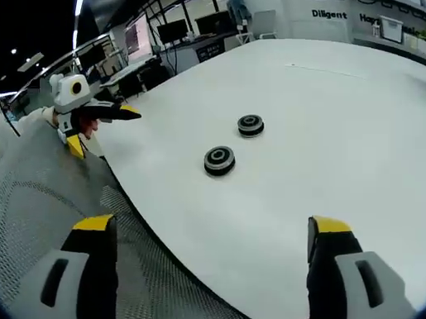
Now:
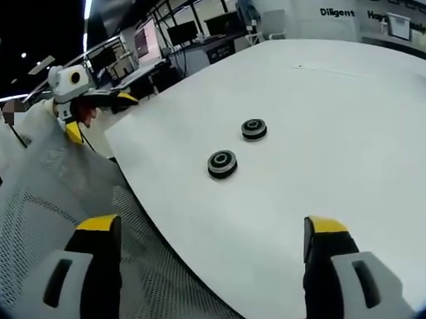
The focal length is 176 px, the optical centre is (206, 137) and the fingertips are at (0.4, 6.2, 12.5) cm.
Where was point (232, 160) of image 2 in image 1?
[230, 157]
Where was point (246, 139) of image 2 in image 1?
[243, 135]
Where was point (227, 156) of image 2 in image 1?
[224, 152]
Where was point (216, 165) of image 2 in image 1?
[213, 162]
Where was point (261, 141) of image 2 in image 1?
[258, 137]
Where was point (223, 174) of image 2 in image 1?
[220, 171]
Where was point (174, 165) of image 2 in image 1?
[167, 163]
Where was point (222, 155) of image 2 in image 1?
[219, 151]
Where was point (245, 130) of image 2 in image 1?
[241, 126]
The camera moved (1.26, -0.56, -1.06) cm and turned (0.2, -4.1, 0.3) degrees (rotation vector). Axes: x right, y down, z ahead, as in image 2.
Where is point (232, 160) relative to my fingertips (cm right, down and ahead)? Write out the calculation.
In image 1: (230, 157)
Lens distortion: small
With the camera's turn undone = (230, 157) rotated by (-0.2, 4.1, -0.3) degrees = (243, 158)
Shift in x = 243 - 232 = 11 px
Pixels from centre = 243 - 206 = 37 px
Depth = (focal length * move right - pixels from centre * move ahead) / shift = (176 * 1.26 - 37 * (-1.06)) / 11 = (221.76 - (-39.22)) / 11 = 260.98 / 11 = 23.7 cm
Right of the camera = (x - centre x) * depth / focal length = (232 - 206) * 23.7 / 176 = 3.5 cm
Down from the camera = (y - centre y) * depth / focal length = (160 - 137) * 23.7 / 176 = 3.1 cm
From the fingertips = (right, down, depth) - fingertips = (3.5, 3.1, 23.7) - (0.4, 6.2, 12.5) = (3.1, -3.1, 11.2) cm
Would the fingertips close on that exact spot? no
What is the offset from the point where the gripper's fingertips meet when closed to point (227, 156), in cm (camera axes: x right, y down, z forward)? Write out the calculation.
In image 1: (224, 152)
Lens distortion: small
With the camera's turn undone = (224, 152) rotated by (-0.2, 4.1, -0.3) degrees = (237, 153)
Shift in x = 237 - 227 = 10 px
Pixels from centre = 237 - 206 = 31 px
Depth = (focal length * move right - pixels from centre * move ahead) / shift = (176 * 1.26 - 31 * (-1.06)) / 10 = (221.76 - (-32.86)) / 10 = 254.62 / 10 = 25.5 cm
Right of the camera = (x - centre x) * depth / focal length = (227 - 206) * 25.5 / 176 = 3.0 cm
Down from the camera = (y - centre y) * depth / focal length = (156 - 137) * 25.5 / 176 = 2.8 cm
From the fingertips = (right, down, depth) - fingertips = (3.0, 2.8, 25.5) - (0.4, 6.2, 12.5) = (2.6, -3.4, 13.0) cm
Would the fingertips close on that exact spot? no
